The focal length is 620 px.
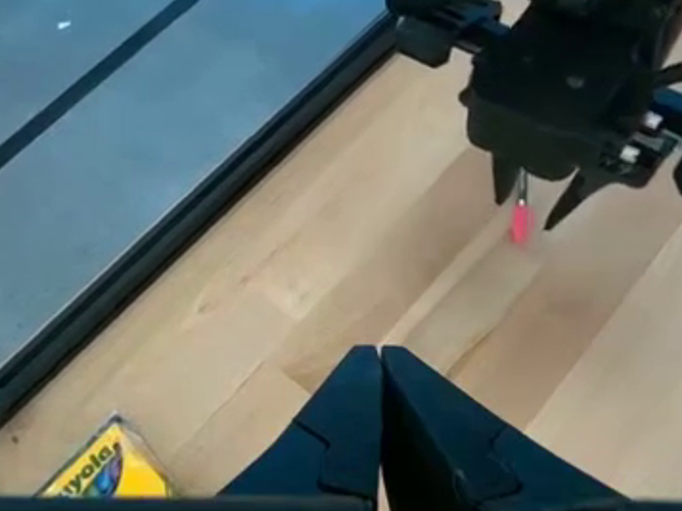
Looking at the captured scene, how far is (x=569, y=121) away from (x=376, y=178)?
0.215 meters

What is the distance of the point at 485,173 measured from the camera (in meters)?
0.428

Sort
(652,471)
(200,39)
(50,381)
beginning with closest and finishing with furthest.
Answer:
(652,471) < (50,381) < (200,39)

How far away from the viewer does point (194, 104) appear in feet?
5.414

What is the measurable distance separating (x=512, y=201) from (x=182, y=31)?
5.371 feet

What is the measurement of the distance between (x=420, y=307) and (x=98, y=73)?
1.650 m

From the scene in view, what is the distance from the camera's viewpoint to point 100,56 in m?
1.794

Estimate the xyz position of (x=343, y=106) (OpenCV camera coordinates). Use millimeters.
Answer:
(2, -113, 474)

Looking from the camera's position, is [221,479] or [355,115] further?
[355,115]

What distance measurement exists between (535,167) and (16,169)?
5.395ft

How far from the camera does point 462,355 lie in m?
0.367

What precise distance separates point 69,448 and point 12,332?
1.119 metres

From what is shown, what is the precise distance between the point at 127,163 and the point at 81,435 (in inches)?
51.08

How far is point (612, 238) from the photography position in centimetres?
39.3

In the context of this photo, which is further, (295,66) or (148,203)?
(295,66)

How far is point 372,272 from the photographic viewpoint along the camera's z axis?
401 mm

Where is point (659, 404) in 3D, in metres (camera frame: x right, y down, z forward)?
(0.174, 0.082, 0.340)

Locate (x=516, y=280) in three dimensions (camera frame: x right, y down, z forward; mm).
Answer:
(108, 16, 387)

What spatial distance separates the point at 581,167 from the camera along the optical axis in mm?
241

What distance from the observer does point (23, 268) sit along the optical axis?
1423mm

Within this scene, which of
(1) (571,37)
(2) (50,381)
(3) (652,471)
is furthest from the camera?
(2) (50,381)

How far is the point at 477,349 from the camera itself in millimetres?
368

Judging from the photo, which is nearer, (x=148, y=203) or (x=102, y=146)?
(x=148, y=203)
